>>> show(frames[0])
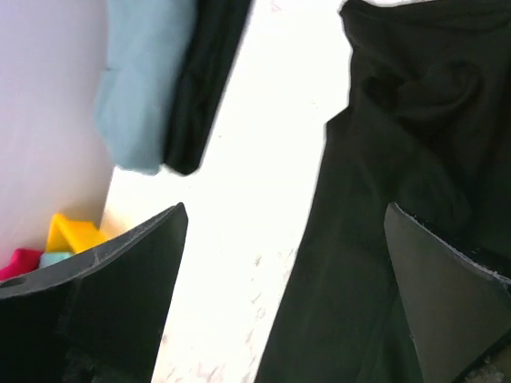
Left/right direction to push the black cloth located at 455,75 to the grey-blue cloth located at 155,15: left.
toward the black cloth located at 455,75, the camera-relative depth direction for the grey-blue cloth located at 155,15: closer
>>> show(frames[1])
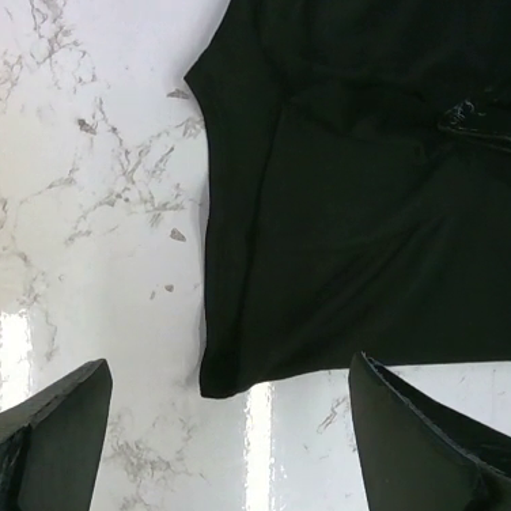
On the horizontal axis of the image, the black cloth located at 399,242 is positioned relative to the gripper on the right.
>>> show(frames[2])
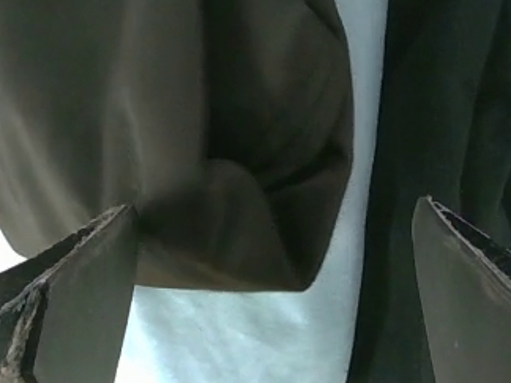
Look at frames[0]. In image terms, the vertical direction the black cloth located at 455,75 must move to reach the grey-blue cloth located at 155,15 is up.
